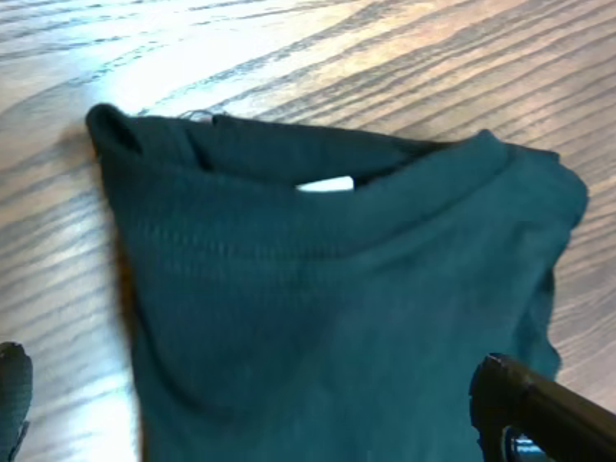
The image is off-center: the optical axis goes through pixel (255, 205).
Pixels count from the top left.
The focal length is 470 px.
Input: Please report the offset of the white label from the fingertips as a signed x, y, z triple in centimetres along the camera axes x forward, y left, z up.
Output: (10.5, -3.9, 4.3)
